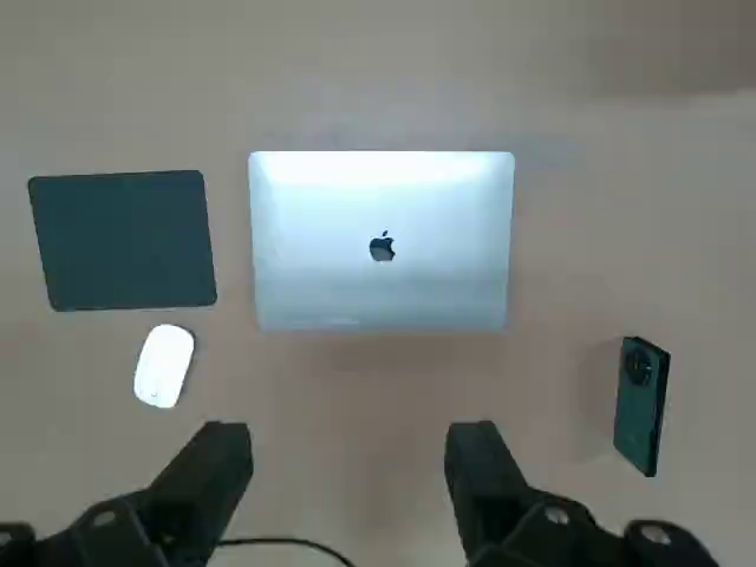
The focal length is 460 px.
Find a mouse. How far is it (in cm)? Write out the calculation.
Pixel: (163, 365)
Opposite edges: (138, 357), (187, 372)
Apparent span = √((187 − 138)² + (372 − 357)²) = 51 px
Actual span ≈ 6.3 cm
Distance = focal length × actual span / apparent span = 460 × 6.3 / 51 = 56.8 cm
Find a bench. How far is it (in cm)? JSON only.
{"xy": [354, 71], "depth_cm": 51.2}
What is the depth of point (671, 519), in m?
0.634
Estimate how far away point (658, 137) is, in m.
0.530
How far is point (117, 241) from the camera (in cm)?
54.6
